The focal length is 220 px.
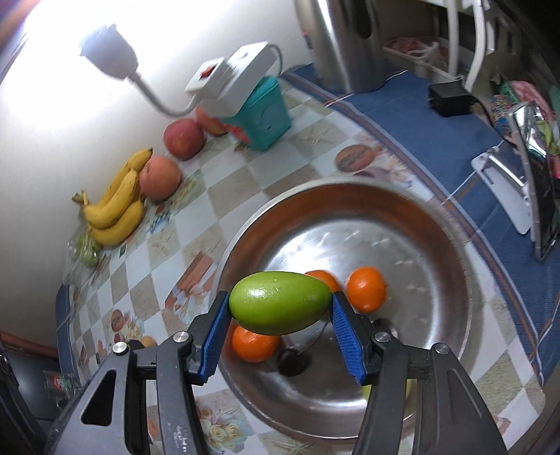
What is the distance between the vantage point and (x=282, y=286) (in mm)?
108

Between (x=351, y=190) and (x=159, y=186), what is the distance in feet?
0.912

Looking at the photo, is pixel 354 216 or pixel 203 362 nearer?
pixel 203 362

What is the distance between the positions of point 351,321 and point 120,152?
492 mm

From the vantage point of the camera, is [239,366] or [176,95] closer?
[239,366]

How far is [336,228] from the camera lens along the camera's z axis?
209 millimetres

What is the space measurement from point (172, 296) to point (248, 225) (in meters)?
0.149

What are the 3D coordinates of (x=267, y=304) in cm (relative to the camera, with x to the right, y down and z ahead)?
(-0.6, 3.2, 10.3)

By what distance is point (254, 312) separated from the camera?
0.340ft

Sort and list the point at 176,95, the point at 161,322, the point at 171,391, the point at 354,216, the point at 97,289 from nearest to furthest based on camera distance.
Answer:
the point at 171,391, the point at 354,216, the point at 161,322, the point at 176,95, the point at 97,289

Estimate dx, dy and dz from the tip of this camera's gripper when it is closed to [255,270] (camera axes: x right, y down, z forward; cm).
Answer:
(-2.5, -0.6, 8.7)

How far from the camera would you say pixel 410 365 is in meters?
0.062

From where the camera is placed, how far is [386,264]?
181 mm

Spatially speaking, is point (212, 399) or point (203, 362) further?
point (212, 399)

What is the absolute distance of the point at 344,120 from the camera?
257 mm

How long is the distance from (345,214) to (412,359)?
0.159 metres

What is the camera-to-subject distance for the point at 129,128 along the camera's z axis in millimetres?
306

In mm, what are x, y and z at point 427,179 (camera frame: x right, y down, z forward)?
(166, -68, 190)

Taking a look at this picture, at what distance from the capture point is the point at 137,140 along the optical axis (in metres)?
0.334

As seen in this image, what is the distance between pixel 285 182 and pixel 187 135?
203 mm

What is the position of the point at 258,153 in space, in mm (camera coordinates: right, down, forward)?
(-29, -123, 287)

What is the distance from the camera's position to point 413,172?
0.652ft

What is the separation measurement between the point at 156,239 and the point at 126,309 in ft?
0.434

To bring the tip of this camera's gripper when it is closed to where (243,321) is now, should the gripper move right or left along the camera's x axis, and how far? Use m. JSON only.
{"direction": "left", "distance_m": 0.020}

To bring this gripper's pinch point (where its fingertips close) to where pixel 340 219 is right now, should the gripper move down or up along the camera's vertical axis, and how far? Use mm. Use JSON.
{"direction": "up", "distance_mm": 58}

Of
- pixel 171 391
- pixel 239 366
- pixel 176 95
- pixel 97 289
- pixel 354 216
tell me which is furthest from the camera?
pixel 97 289

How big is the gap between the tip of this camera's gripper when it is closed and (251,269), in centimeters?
9.1
